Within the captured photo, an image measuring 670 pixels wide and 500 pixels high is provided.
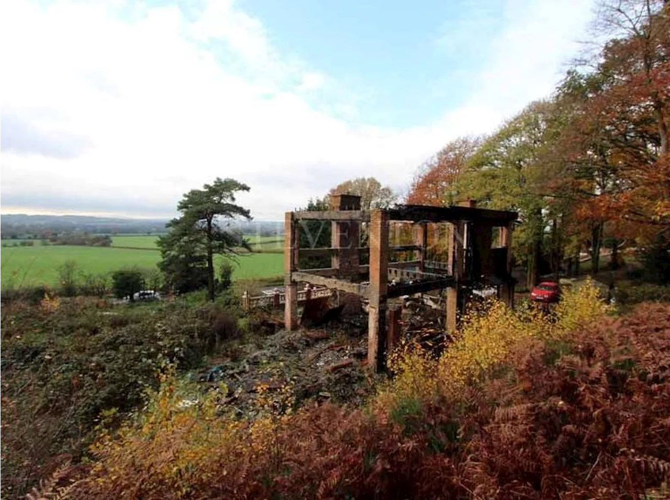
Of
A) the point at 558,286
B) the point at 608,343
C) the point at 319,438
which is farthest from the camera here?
the point at 558,286

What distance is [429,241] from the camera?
952 inches

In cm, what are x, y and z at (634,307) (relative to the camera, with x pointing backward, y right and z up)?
(-895, 743, -143)

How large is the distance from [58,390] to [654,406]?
1017 centimetres

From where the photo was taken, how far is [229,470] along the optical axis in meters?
3.11

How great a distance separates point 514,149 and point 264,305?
16.3m

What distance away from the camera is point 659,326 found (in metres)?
5.16

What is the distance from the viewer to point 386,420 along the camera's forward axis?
13.4ft

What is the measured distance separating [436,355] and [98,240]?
2080 cm

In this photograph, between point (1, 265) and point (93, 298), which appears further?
point (93, 298)

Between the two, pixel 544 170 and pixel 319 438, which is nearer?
pixel 319 438

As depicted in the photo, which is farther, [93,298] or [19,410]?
[93,298]

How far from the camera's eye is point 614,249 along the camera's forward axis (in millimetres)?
26156

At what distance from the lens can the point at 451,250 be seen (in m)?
13.6

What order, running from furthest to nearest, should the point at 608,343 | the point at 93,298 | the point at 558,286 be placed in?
the point at 93,298 > the point at 558,286 > the point at 608,343

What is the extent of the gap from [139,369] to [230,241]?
14.1 meters

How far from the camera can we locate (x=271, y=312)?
1812 centimetres

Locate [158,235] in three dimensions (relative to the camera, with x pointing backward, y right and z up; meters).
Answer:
(-25.86, -12.62, 1.07)

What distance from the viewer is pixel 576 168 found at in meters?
13.3

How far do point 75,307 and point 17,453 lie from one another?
49.6 ft

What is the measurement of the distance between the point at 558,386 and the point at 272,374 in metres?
7.71

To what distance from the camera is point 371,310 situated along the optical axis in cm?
1098

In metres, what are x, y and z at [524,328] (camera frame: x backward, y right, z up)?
(-7.38, 3.87, -1.61)
